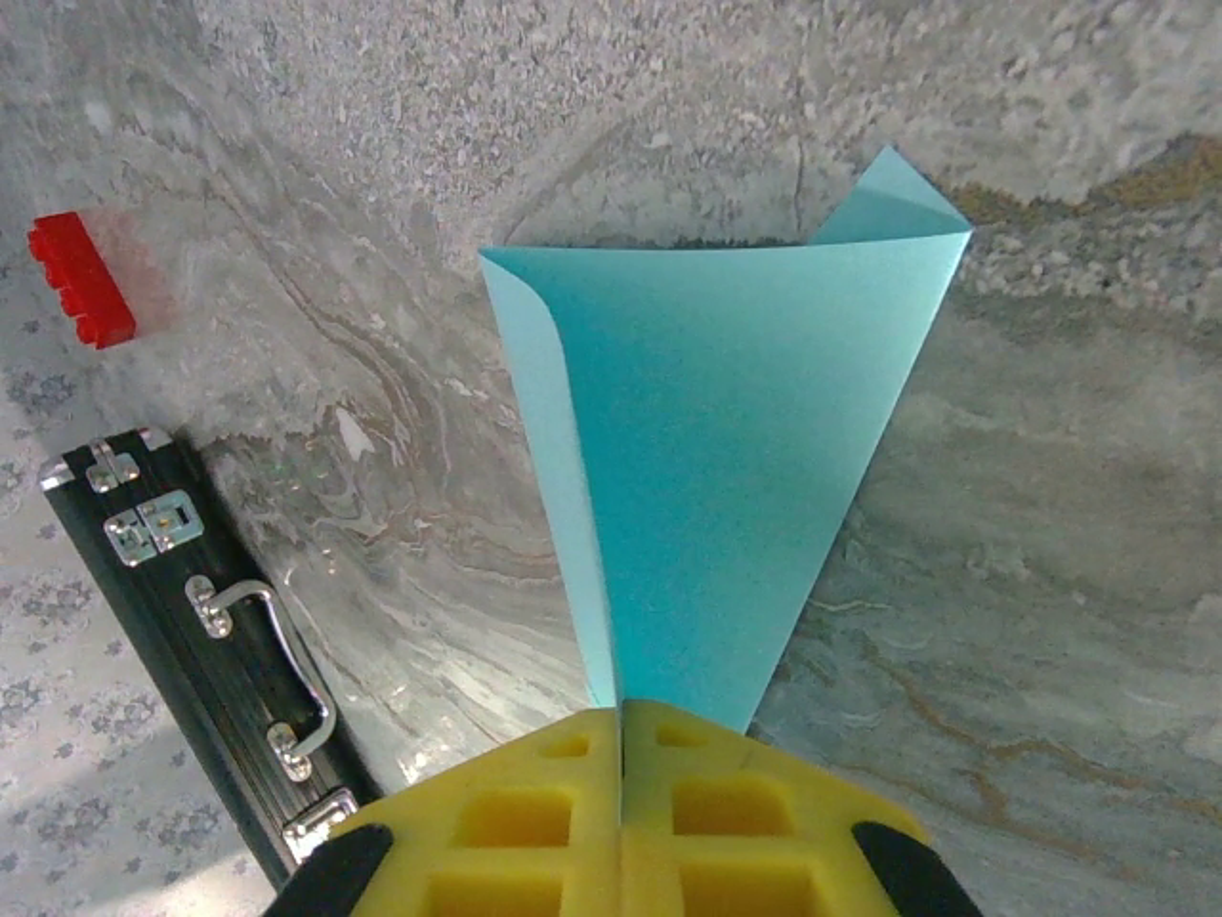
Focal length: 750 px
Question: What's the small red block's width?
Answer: 2.5 centimeters.

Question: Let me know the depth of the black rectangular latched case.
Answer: 38.6 centimeters.

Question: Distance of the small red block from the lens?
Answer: 38.0 centimeters.

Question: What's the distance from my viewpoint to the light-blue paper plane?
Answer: 10.8 centimeters.

